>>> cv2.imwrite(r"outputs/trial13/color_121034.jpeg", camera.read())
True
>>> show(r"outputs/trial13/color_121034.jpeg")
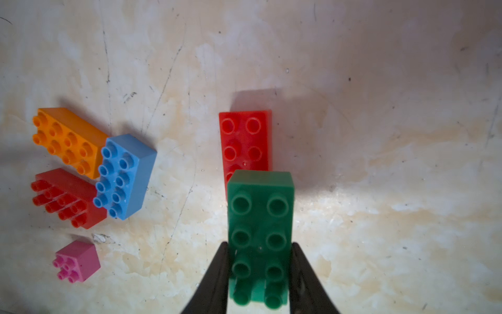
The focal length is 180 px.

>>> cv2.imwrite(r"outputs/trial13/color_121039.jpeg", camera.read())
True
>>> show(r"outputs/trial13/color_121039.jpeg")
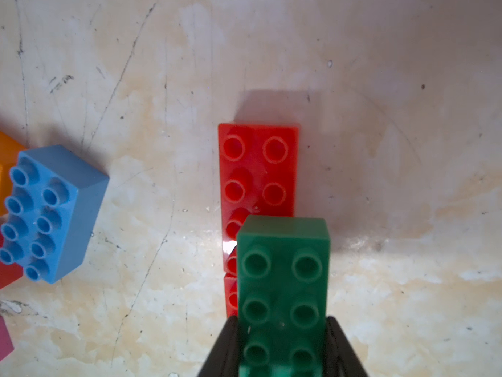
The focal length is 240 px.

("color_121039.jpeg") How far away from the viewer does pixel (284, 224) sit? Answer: 0.088 m.
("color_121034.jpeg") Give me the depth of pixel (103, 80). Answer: 0.151 m.
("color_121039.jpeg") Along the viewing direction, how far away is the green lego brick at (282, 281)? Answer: 0.082 m.
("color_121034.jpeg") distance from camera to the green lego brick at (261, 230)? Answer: 0.084 m.
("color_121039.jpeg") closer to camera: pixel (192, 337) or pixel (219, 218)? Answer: Pixel (219, 218).
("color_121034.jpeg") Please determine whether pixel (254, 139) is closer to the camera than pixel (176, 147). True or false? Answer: True.
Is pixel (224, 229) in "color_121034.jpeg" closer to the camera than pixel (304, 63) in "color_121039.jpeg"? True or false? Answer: False.
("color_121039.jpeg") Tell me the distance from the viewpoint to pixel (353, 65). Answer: 0.101 m.
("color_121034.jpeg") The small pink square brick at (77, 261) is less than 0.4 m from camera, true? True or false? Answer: True.
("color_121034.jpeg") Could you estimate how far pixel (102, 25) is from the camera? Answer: 0.140 m.
